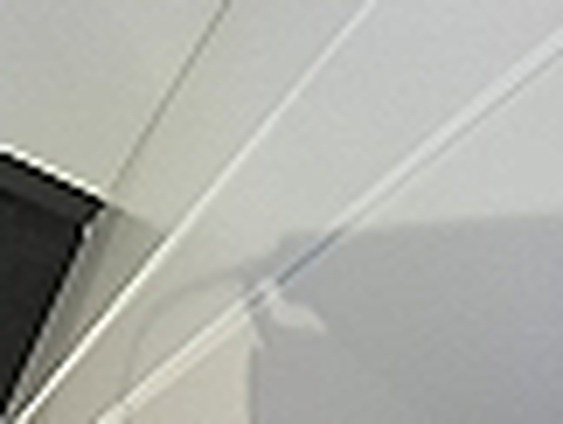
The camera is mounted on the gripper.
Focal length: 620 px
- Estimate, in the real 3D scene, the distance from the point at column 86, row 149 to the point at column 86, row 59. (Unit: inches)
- 7.9in
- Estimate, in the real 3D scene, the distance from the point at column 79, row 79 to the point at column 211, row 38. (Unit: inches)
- 9.9in
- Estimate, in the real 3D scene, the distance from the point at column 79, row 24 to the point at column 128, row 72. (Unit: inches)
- 4.3in
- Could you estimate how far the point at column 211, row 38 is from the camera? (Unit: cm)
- 95.0cm
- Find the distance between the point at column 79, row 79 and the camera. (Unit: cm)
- 103.1cm
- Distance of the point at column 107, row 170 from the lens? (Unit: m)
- 1.175m
